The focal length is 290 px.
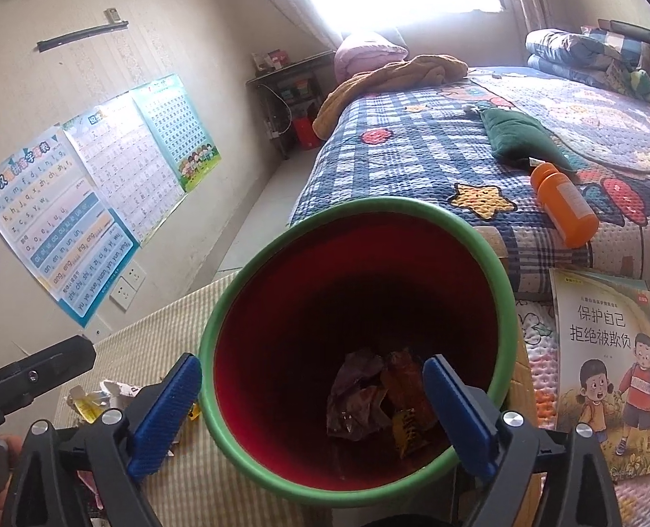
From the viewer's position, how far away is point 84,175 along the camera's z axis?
0.714 meters

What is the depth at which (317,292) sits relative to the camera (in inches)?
12.89

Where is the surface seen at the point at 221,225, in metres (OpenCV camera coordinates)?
(-0.543, -0.202, 1.457)

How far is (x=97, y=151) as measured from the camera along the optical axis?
0.762 meters

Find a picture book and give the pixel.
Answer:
(605,367)

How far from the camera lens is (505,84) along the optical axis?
0.852 metres

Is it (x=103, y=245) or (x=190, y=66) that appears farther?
(x=190, y=66)

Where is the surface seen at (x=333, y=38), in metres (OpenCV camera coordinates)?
(0.092, -1.776, 1.784)

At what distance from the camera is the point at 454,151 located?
19.59 inches

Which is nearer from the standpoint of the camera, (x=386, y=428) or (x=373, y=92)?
(x=386, y=428)

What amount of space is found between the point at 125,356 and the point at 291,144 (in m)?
2.234

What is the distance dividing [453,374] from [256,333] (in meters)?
0.226

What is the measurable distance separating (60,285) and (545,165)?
1.161m

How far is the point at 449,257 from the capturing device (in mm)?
225

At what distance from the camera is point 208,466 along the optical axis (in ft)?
0.777

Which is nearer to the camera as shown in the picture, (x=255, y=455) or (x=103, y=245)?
(x=255, y=455)

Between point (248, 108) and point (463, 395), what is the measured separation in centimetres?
222.2

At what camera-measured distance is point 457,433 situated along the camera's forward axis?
7.5 centimetres

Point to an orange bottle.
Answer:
(563, 206)

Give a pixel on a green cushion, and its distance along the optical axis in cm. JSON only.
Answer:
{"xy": [520, 138], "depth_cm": 40.8}
